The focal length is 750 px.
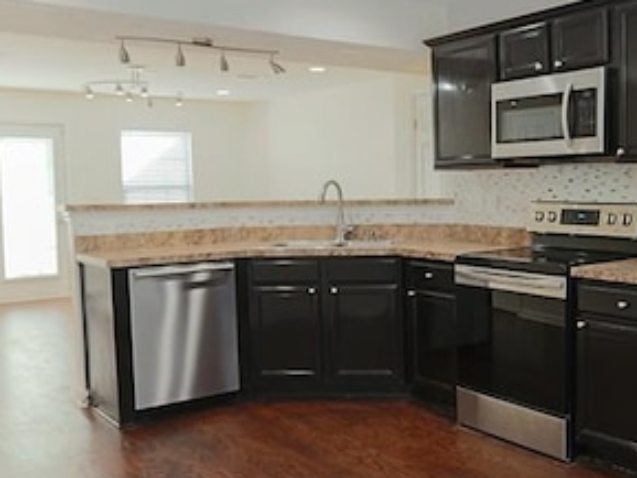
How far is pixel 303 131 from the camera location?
10.0 metres

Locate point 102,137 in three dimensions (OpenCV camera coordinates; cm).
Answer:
(-253, -124, 989)

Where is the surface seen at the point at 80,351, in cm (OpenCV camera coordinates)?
(-140, 69, 500)

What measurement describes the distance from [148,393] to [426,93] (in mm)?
4556

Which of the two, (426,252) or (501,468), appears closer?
(501,468)

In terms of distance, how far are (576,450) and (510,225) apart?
67.4 inches

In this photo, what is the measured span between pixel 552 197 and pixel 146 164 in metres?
6.93

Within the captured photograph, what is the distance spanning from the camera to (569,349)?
11.0 ft

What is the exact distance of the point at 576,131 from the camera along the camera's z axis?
3.63 metres

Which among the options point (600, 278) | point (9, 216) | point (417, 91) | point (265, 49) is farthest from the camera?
point (9, 216)

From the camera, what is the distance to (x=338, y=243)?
503cm

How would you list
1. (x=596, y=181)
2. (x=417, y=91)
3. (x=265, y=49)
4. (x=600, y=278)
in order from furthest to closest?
(x=417, y=91), (x=265, y=49), (x=596, y=181), (x=600, y=278)

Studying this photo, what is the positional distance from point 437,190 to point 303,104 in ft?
9.87

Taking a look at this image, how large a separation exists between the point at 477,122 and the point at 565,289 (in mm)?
1408

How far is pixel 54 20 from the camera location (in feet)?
14.1

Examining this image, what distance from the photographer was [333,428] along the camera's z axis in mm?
4138

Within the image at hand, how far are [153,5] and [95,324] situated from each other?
1.85 metres

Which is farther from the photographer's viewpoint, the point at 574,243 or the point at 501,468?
the point at 574,243

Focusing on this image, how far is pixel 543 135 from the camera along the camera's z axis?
3831 mm

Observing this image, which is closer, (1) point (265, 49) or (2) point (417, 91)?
(1) point (265, 49)

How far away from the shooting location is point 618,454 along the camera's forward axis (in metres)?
3.17

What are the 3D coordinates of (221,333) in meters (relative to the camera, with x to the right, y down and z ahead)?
(-0.54, 0.56, 4.65)

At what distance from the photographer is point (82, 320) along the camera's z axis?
193 inches
